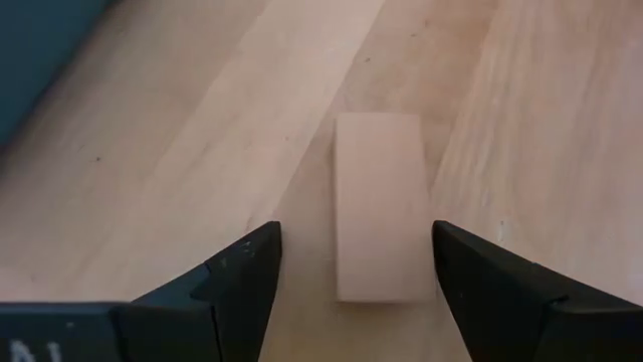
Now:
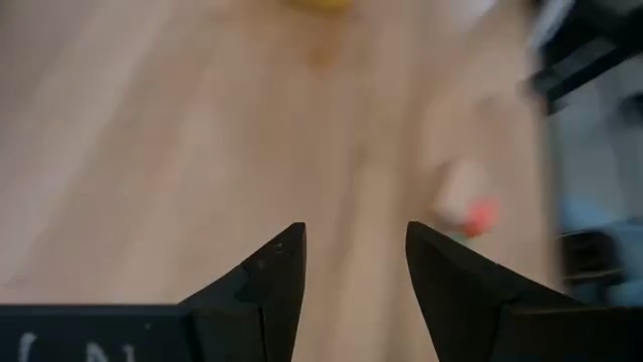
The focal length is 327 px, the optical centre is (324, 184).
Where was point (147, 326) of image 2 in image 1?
on the gripper
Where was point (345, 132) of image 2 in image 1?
out of view
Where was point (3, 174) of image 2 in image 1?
[97, 240]
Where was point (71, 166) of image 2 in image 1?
[203, 235]
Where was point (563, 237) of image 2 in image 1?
out of view
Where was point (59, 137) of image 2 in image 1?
[191, 173]
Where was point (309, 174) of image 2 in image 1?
out of view
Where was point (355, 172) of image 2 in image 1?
out of view
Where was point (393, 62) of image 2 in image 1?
out of view
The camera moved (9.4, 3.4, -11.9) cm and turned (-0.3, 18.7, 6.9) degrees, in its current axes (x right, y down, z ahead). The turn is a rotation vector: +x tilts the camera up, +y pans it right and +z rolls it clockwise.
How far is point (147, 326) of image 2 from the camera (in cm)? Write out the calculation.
In image 1: it moves with the camera, so can't triangulate
Depth ≈ 3.5 cm
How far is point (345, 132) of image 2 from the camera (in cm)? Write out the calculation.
In image 1: out of view, so can't triangulate
Depth ≈ 28.1 cm
